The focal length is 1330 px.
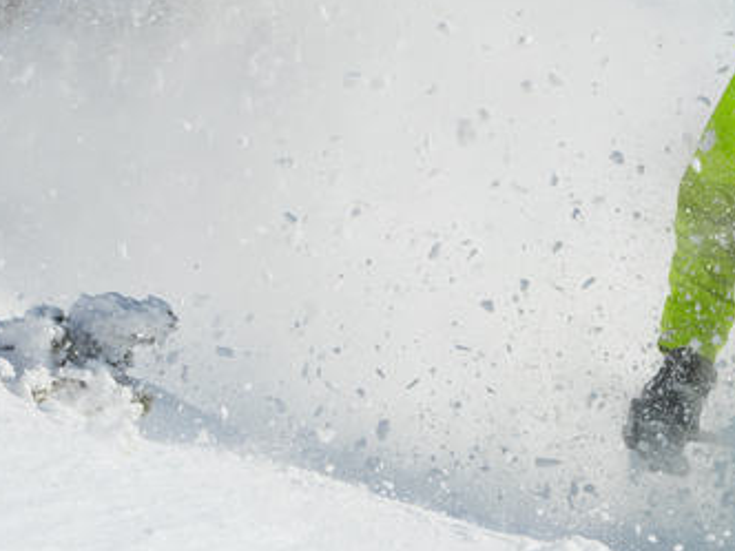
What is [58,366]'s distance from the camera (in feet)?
16.4

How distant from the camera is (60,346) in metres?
5.06

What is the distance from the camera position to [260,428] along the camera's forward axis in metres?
5.11

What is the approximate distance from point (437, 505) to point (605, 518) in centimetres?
56

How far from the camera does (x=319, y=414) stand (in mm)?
5766

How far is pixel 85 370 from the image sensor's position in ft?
15.7

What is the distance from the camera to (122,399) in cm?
468

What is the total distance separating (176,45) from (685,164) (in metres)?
20.6

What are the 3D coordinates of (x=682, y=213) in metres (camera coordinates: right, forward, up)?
(1.10, 4.55, 0.21)

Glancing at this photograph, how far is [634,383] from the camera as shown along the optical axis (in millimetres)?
6790

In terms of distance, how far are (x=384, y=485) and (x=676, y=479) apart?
100 centimetres

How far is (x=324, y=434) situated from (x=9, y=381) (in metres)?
1.19

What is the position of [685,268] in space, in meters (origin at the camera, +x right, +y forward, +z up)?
(1.10, 4.50, 0.02)

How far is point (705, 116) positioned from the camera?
471 cm

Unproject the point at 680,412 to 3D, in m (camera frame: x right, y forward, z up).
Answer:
(1.04, 4.36, -0.46)

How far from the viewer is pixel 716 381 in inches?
178
